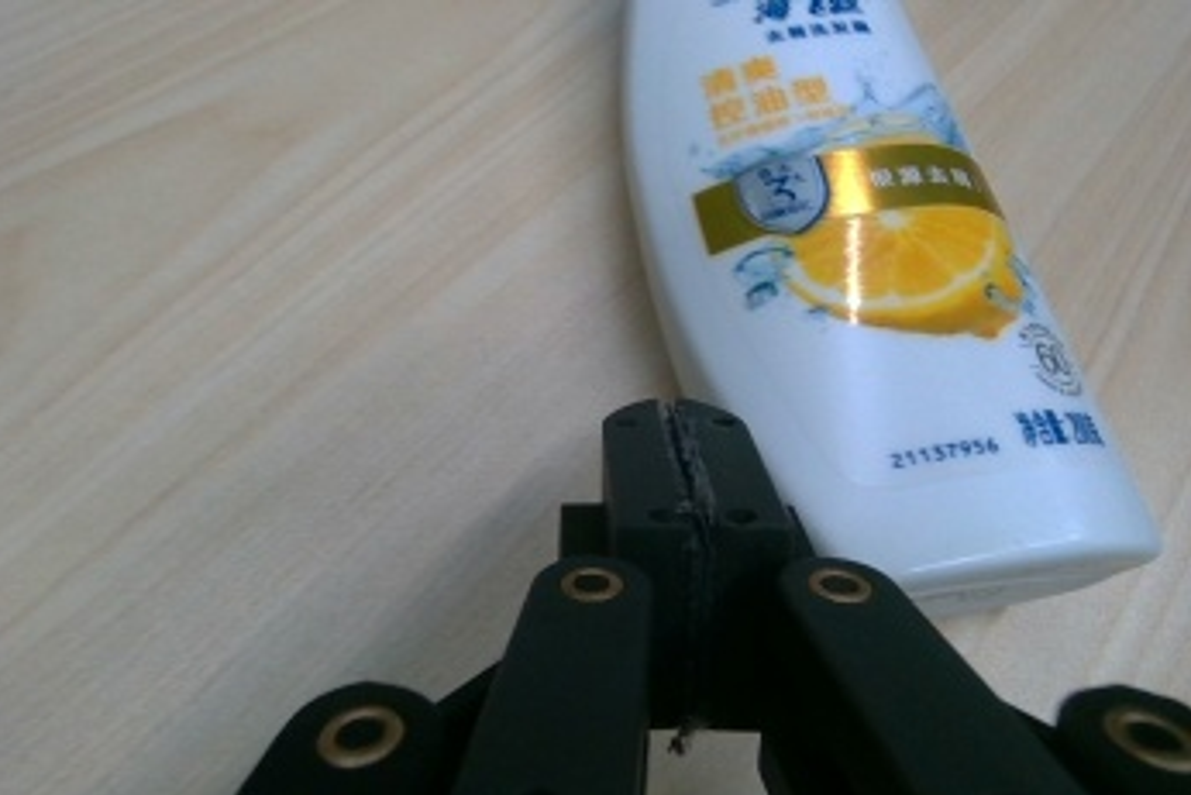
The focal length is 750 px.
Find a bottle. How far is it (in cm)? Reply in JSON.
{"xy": [862, 328], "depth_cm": 11.3}
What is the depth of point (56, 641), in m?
0.109
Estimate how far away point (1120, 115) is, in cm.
18.6
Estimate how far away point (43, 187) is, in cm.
14.4
